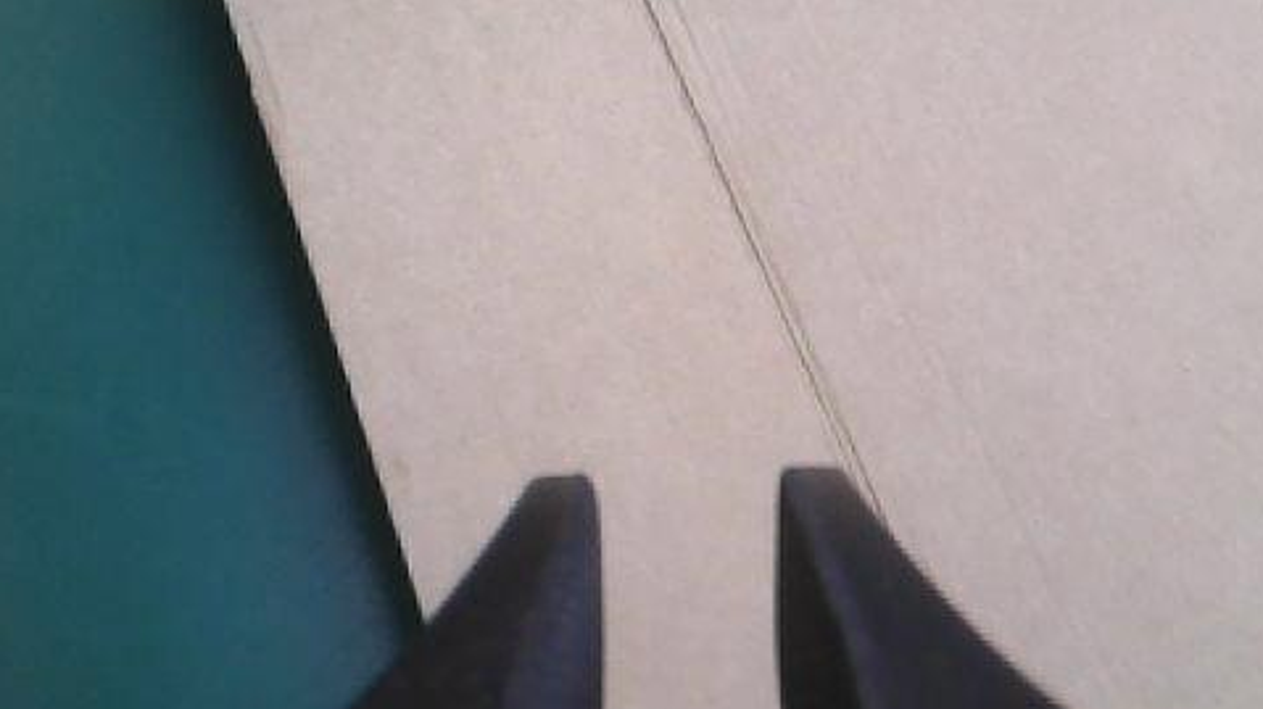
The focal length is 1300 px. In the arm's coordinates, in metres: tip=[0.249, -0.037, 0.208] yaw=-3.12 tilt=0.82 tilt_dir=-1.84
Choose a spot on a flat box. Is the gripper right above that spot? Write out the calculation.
Flat box: pixel (1032, 183)
Where the gripper would land: (472, 686)
Error right in the picture ≈ 0.132 m
Error up in the picture ≈ 0.115 m
Picture right, in the arm's axes = (cos(yaw), sin(yaw)) = (cos(-3.12), sin(-3.12)) = (-1.000, -0.022)
Picture up, in the arm's axes = (-sin(yaw), cos(yaw)) = (0.022, -1.000)
Move = error right × picture right + error up × picture up = 0.132 × (-1.000, -0.022) + 0.115 × (0.022, -1.000) = (-0.129, -0.118) m
Goal = tip + move = (0.249, -0.037) + (-0.129, -0.118) = (0.120, -0.155) m
Distance to move = √((-0.129)² + (-0.118)²) = 0.175 m
Lined up (within 0.02 m)? 0.175 ≥ 0.02, so no
